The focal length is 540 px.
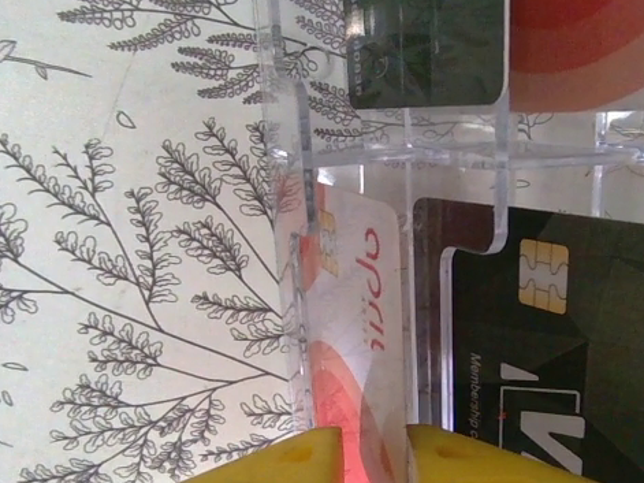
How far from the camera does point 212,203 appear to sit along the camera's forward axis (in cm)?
12.1

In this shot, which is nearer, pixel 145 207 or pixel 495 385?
pixel 495 385

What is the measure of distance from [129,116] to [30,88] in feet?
0.062

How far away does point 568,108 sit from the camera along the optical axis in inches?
2.80

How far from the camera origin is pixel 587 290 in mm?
75

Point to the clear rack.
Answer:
(283, 125)

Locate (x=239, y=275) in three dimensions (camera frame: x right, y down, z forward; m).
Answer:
(-0.019, 0.008, 0.125)

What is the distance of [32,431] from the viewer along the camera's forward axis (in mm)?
128

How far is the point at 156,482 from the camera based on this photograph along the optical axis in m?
0.135

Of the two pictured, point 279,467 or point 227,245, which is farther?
point 227,245

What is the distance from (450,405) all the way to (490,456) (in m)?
0.028

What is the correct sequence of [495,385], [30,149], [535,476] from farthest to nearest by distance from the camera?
1. [30,149]
2. [495,385]
3. [535,476]

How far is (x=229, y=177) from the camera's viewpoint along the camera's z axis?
0.120m

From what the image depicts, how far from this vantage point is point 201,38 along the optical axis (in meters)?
0.113

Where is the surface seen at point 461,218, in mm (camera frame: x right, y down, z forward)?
(24, -4, 92)

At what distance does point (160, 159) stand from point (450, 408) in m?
0.079

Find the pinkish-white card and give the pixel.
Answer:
[352,304]

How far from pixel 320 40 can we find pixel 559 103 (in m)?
0.059

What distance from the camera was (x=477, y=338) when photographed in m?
0.093
